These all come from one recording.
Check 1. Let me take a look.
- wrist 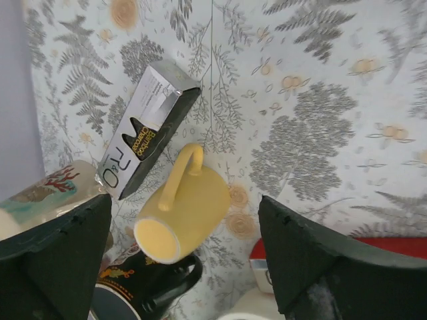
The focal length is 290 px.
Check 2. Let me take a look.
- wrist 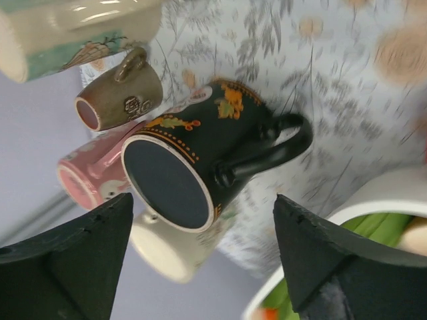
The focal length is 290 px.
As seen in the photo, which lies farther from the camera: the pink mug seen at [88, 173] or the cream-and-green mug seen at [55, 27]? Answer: The pink mug.
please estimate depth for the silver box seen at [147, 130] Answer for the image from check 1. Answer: 31.2 centimetres.
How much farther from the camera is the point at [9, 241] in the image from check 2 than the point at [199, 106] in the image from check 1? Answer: 14.3 centimetres.
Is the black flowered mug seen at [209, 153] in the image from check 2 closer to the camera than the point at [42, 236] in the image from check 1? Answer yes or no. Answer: No.
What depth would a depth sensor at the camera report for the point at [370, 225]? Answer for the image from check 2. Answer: 23.1 centimetres.
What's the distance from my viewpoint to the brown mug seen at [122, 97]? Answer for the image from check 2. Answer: 30.7 centimetres.
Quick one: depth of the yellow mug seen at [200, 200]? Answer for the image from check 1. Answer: 30.3 centimetres.
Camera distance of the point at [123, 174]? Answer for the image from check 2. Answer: 37.4 centimetres.
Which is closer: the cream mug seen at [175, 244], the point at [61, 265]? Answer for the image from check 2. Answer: The point at [61, 265].
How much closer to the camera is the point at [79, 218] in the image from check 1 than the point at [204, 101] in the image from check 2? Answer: 14.8 centimetres.
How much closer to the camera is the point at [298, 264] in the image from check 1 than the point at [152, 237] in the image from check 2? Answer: 23.2 centimetres.
